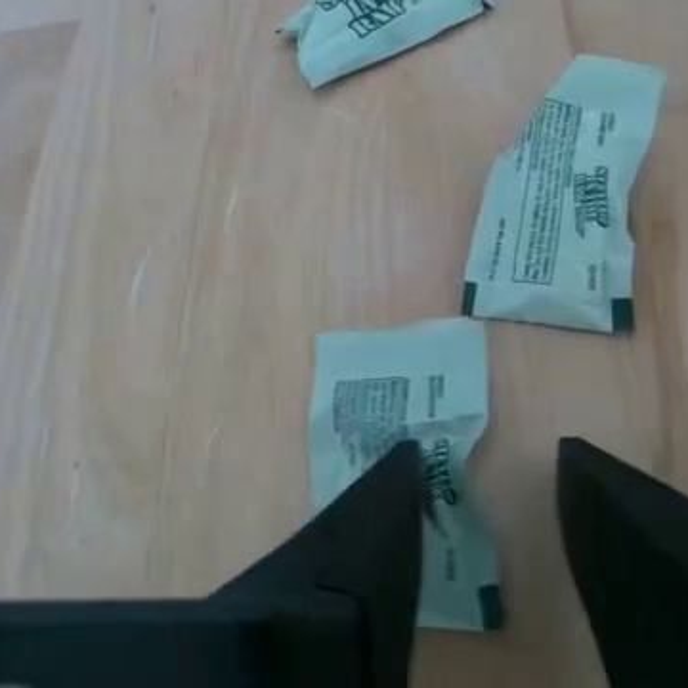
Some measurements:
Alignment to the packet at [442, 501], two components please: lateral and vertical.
Left 0.8cm and down 0.6cm
